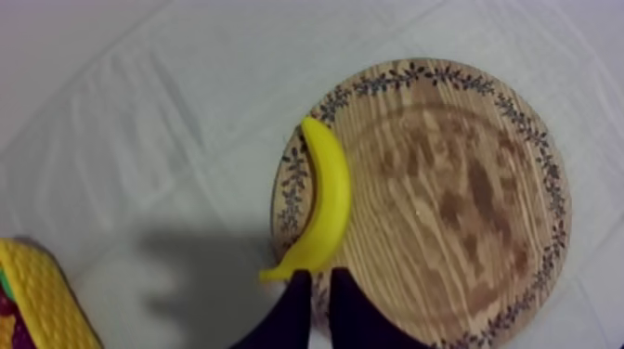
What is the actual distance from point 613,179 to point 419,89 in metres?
0.279

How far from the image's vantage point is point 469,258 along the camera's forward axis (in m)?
0.342

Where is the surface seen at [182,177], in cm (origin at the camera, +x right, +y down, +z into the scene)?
(-14.3, 0.0, 38.1)

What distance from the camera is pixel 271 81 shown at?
388 mm

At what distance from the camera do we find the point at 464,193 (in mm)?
352

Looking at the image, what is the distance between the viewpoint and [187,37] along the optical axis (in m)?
0.405

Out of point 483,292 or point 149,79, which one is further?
point 149,79

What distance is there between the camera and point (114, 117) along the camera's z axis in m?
0.400

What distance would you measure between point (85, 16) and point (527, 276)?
0.690 metres

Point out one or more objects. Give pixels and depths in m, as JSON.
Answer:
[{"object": "board", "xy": [435, 196], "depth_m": 0.354}]

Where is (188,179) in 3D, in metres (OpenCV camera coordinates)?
(-0.135, 0.002, 0.380)

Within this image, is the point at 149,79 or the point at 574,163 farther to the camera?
the point at 149,79

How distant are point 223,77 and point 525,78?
355mm

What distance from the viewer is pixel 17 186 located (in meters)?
0.408

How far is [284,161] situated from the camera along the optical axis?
0.373 meters

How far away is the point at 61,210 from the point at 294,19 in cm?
39.0

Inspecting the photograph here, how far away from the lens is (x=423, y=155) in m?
0.361
